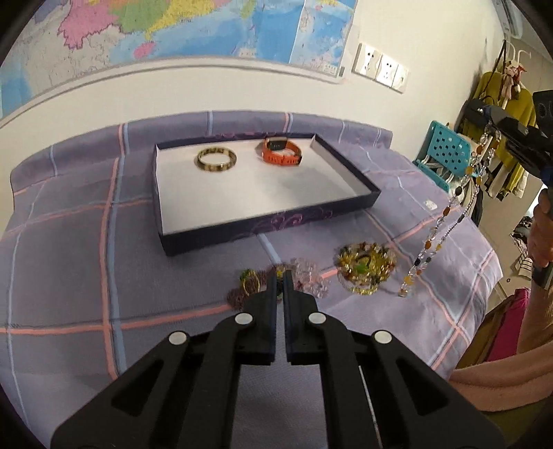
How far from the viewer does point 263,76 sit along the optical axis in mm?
347

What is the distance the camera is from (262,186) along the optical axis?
283mm

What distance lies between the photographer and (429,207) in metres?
0.365

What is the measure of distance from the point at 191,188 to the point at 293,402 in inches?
10.01

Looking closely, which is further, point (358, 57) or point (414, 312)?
point (358, 57)

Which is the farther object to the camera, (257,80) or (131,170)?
(257,80)

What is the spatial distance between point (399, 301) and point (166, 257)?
0.247 metres

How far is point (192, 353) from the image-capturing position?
63 millimetres

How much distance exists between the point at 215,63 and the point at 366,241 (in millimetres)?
383

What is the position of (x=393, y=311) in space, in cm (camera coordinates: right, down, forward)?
(12.3, 9.3, 18.8)

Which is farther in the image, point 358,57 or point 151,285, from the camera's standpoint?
point 358,57

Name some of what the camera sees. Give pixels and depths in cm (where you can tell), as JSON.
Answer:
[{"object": "shallow box", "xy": [270, 221], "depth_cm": 21.7}, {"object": "orange watch", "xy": [282, 152]}, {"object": "long bead necklace", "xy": [446, 214]}, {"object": "gold bangle", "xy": [217, 159]}, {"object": "purple checked bedsheet", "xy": [69, 263]}]

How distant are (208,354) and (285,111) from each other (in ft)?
1.545

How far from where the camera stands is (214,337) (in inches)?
2.65

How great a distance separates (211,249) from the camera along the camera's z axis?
0.200 metres

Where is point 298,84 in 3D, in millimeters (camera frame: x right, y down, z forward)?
(46, -301, 389)

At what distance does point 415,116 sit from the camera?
620mm

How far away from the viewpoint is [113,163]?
0.249m
